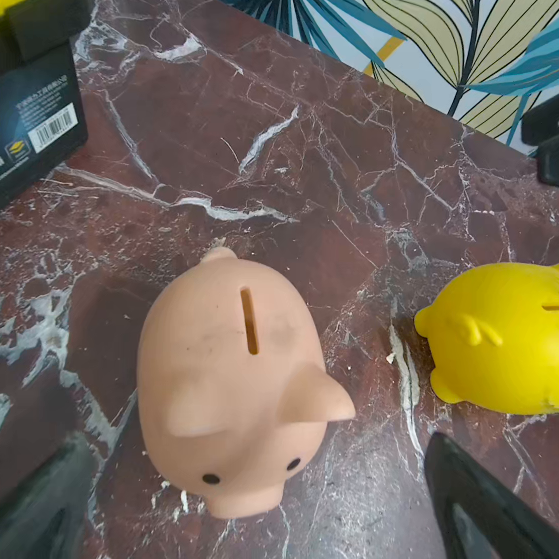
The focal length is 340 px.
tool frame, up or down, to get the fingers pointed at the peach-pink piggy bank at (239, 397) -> down
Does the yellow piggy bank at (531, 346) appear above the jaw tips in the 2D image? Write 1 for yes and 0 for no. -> 1
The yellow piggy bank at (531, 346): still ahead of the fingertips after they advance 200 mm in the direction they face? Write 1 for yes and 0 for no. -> 0
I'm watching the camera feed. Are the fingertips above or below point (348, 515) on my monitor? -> above
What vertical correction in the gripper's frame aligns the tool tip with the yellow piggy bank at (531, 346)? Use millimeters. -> 51 mm down
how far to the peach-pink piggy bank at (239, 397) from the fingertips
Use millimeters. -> 46 mm
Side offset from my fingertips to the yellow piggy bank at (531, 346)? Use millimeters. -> 168 mm to the right
